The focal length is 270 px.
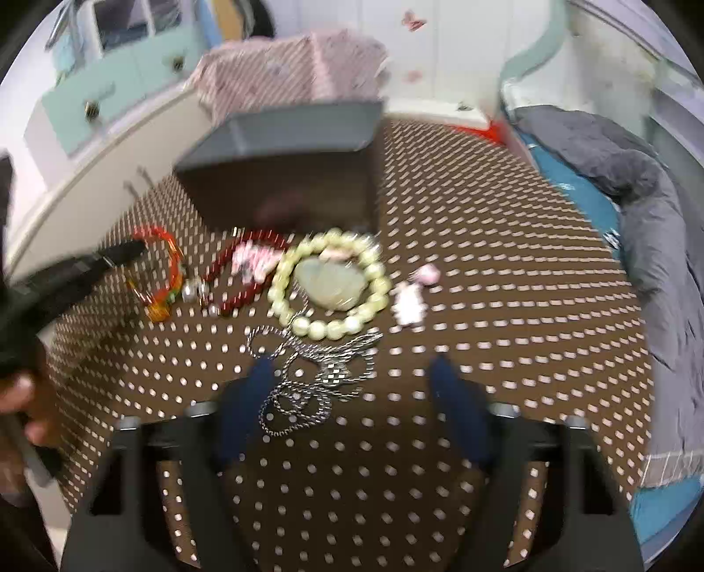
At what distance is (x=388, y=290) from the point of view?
0.15 metres

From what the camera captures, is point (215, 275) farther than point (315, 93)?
No

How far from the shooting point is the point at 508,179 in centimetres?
21.3

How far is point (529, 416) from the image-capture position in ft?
0.34

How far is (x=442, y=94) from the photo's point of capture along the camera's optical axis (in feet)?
3.89

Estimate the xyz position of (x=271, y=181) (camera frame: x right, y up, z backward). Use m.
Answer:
(-0.048, 0.063, -0.150)

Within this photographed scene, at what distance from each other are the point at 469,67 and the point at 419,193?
1.48 metres

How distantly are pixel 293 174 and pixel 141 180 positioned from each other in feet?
2.59

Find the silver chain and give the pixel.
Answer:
(307, 383)

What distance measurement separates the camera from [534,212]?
0.18 metres

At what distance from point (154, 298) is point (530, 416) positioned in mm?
248

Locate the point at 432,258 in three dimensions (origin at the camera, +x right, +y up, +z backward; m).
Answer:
(0.051, 0.018, -0.167)

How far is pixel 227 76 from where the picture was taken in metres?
0.69

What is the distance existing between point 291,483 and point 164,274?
0.18 m

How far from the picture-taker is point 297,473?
3.96 inches

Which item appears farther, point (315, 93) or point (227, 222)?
point (315, 93)

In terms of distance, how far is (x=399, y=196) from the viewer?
0.667 feet
